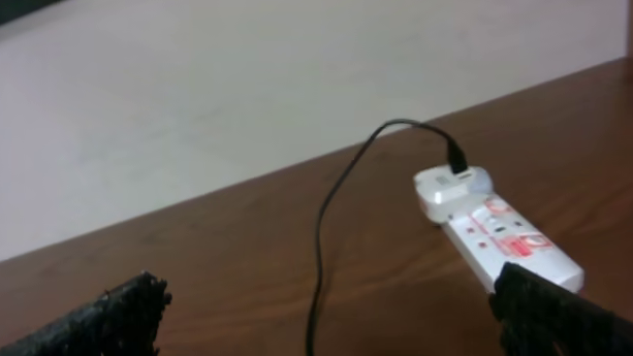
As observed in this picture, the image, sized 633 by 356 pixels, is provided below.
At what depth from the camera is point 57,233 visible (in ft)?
2.189

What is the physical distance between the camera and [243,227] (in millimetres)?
512

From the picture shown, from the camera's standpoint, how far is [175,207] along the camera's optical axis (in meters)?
0.661

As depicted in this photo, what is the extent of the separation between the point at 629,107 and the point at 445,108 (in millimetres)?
252

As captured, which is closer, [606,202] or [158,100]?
[606,202]

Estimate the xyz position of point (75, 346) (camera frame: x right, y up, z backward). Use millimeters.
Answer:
(-46, -32, -64)

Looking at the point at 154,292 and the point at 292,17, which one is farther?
the point at 292,17

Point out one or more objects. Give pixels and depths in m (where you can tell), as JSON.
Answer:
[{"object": "adapter", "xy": [451, 190], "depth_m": 0.325}, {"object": "cable", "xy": [317, 233]}, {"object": "strip", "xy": [512, 241], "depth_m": 0.286}]

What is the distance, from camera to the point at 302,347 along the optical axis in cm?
29.8

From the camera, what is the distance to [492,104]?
0.594m

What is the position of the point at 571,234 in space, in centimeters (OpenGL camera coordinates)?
(23.4, -5.2, -30.3)

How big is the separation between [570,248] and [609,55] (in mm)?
505

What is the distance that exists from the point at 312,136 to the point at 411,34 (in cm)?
24.0

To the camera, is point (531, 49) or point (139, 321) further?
point (531, 49)

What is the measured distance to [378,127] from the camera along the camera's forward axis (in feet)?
2.038

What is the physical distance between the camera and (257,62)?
0.553 m

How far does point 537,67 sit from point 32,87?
2.822 feet

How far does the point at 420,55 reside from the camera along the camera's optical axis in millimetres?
568
